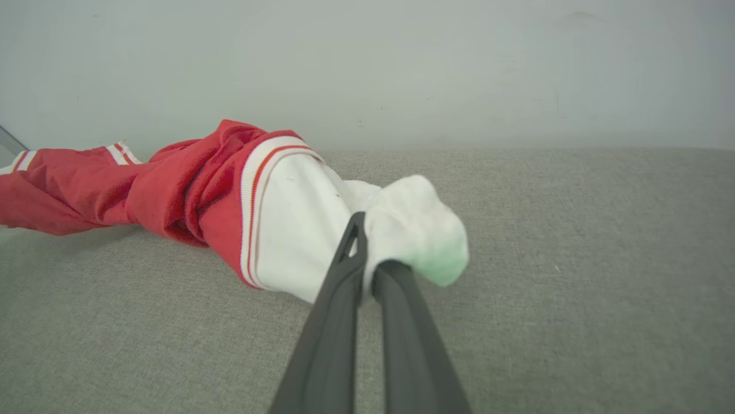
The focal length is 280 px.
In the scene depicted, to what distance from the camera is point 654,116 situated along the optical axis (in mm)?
365

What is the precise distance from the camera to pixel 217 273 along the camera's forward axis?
201mm

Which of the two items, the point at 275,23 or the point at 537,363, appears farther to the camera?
the point at 275,23

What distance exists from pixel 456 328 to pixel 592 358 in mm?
67

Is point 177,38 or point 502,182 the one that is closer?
point 502,182

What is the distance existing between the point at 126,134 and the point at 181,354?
1.923ft

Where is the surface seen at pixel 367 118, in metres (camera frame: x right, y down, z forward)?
(0.002, -0.134, 0.440)

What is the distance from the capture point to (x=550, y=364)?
0.443 ft

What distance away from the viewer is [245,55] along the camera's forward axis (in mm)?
396

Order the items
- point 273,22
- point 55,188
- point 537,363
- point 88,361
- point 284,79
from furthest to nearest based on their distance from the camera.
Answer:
1. point 284,79
2. point 273,22
3. point 55,188
4. point 88,361
5. point 537,363

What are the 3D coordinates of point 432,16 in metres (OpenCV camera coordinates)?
(0.079, -0.221, 0.328)

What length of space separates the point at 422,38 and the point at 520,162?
208mm

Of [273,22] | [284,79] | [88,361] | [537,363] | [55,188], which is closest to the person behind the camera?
[537,363]

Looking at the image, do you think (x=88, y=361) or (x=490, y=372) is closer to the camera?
(x=490, y=372)

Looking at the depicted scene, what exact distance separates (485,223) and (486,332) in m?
0.078

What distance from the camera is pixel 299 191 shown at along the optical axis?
0.459ft

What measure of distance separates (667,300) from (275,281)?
0.214m

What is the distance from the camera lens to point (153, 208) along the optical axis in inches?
7.38

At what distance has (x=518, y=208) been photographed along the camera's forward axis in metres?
0.206

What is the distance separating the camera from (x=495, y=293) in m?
0.163

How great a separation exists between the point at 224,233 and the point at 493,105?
383 mm

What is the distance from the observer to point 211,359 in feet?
0.525

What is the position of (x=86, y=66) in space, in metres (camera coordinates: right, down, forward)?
(-0.471, -0.229, 0.447)
